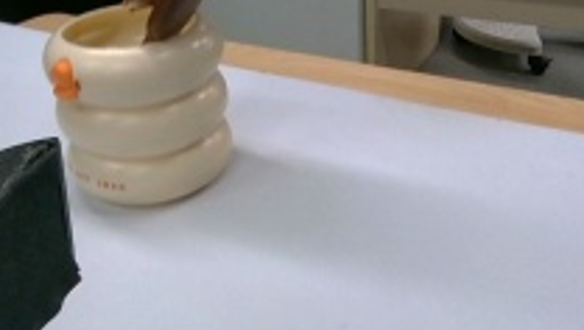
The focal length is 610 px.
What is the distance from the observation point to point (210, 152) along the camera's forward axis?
14.45 inches

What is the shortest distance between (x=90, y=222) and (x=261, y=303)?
12.5 cm

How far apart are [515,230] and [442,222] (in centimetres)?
3.8

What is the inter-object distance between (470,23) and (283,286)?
187.0cm

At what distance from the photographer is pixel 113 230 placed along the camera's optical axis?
1.140 ft

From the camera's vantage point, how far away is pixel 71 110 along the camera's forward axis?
1.103 feet

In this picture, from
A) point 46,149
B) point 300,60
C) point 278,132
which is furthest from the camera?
point 300,60

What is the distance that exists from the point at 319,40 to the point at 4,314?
1638 mm

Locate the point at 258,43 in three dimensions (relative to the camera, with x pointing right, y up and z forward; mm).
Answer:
(-98, 359, 1769)

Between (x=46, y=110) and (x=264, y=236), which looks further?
(x=46, y=110)

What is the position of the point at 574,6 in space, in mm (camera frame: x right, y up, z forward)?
(636, 356, 1339)

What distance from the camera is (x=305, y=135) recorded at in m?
0.426

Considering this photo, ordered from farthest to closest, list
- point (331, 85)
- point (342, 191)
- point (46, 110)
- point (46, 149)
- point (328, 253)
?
point (331, 85), point (46, 110), point (342, 191), point (328, 253), point (46, 149)

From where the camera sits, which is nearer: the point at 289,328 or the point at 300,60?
the point at 289,328

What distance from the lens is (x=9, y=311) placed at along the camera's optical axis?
0.078 m

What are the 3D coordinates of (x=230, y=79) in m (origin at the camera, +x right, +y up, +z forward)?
(-0.053, 0.073, 0.518)

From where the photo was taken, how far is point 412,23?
6.019 ft

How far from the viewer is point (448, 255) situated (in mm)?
311

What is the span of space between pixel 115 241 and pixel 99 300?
44 mm

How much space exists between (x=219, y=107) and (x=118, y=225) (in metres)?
0.089

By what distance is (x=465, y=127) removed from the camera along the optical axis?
0.421m

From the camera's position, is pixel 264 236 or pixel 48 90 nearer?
pixel 264 236

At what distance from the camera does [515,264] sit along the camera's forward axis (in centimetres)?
30.3
